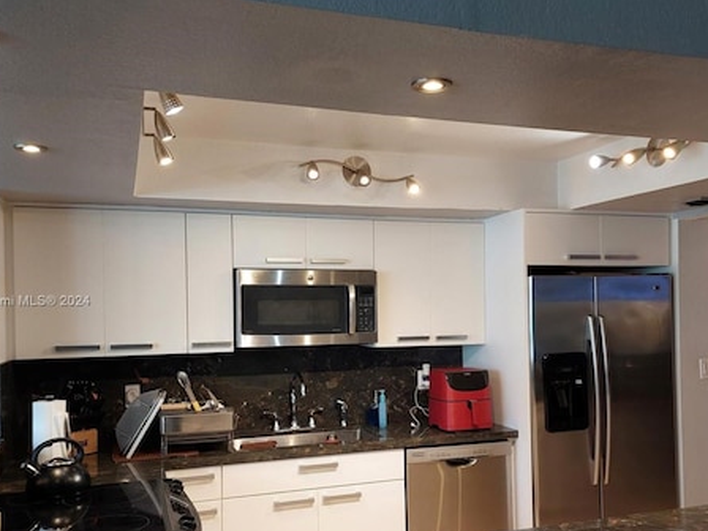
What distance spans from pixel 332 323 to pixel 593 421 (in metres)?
1.52

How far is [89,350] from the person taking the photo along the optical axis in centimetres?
347

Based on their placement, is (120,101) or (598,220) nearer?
(120,101)

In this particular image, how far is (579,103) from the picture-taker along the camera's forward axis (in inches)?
70.0

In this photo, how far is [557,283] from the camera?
12.2 feet

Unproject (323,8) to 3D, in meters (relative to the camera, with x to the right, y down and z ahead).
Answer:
(-0.05, -0.43, 1.21)

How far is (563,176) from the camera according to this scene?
3905mm

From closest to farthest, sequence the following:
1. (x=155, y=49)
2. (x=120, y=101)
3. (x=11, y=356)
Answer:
1. (x=155, y=49)
2. (x=120, y=101)
3. (x=11, y=356)

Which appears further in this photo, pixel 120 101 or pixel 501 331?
pixel 501 331

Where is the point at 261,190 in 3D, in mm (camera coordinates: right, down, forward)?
(-445, -361, 3470)

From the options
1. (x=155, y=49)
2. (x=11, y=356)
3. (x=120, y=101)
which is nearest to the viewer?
(x=155, y=49)

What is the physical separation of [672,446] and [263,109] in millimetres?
2909

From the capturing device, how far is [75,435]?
3.46m

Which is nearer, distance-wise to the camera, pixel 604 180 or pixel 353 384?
pixel 604 180

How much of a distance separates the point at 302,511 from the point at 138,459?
0.83 metres

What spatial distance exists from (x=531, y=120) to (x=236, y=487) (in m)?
2.32

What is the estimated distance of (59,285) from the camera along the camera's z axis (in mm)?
3440

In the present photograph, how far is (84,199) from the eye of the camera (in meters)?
3.34

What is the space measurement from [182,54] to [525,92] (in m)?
0.78

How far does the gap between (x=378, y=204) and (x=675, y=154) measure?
142 cm

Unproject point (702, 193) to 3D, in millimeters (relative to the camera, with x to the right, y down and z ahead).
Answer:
(1667, -344, 3302)

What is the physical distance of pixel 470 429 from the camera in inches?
150

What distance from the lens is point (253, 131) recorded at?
10.8 ft
